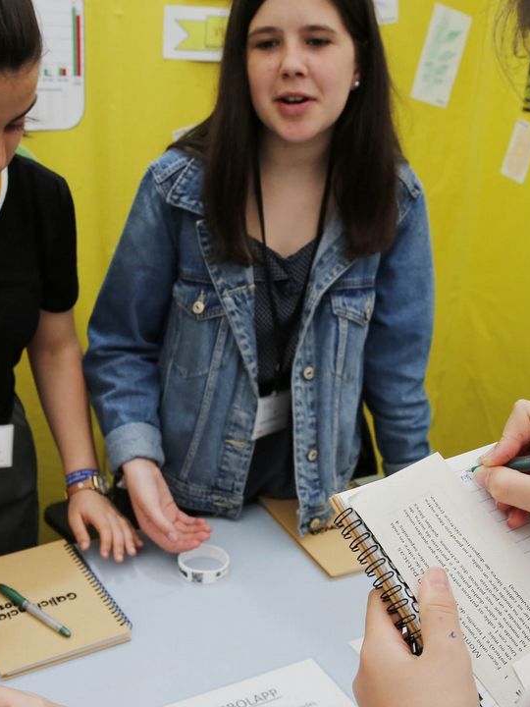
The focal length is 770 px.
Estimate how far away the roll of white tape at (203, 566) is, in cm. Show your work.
Edges: (176, 563), (230, 563)
Physical size ≈ 8.4 cm
Size in the image = 230 - 176 = 54 px
Distance from the camera = focal length × physical size / size in the image = 770 × 8.4 / 54 = 119.8 cm
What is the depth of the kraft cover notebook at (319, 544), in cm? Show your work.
Edges: (281, 500), (353, 575)
Physical size ≈ 17.2 cm
Size in the image = √((353 - 281)² + (575 - 500)²) = 104 px
Distance from the camera = focal length × physical size / size in the image = 770 × 17.2 / 104 = 127.3 cm
